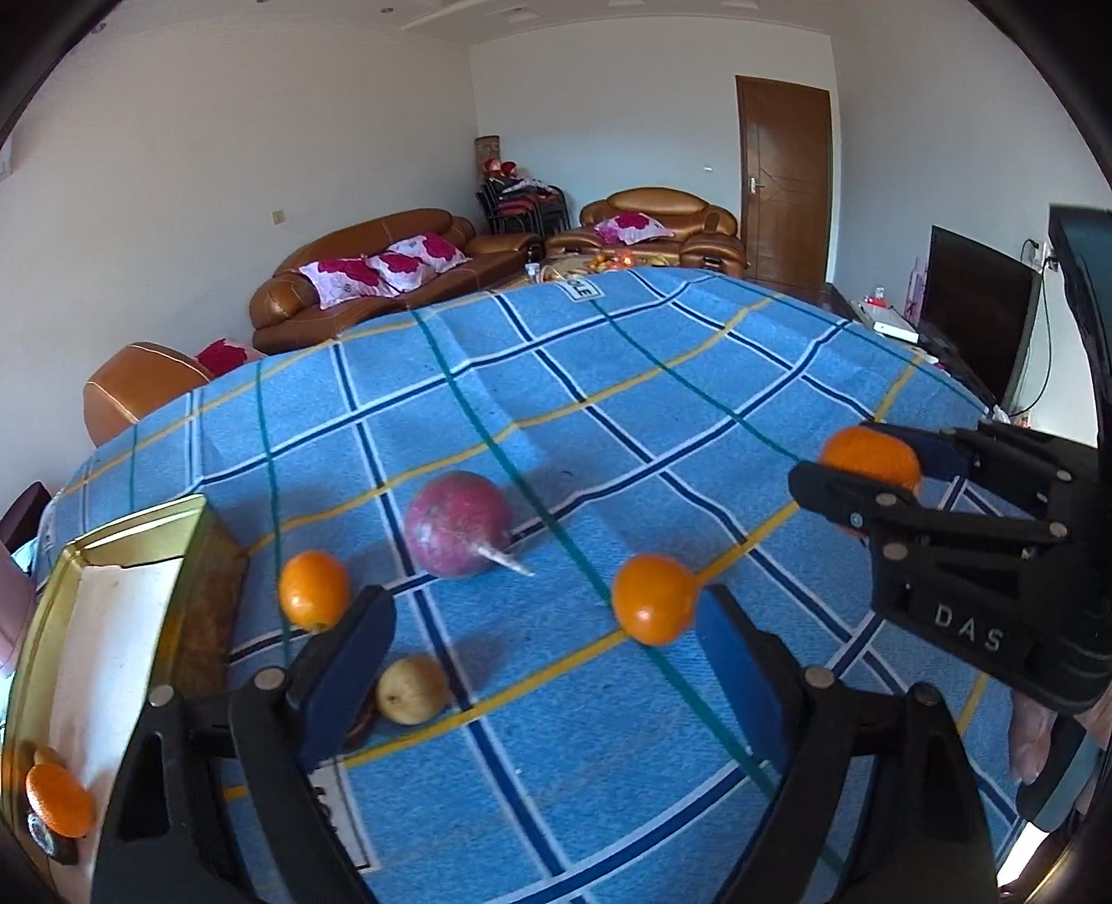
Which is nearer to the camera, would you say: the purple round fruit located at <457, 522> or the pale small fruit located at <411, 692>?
The pale small fruit is closer to the camera.
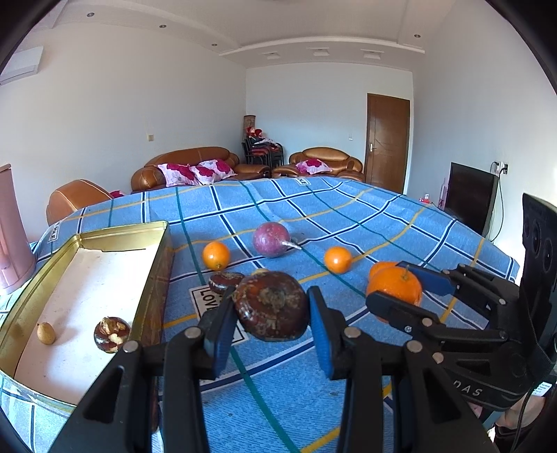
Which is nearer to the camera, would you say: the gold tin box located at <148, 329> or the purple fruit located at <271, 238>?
The gold tin box is closer to the camera.
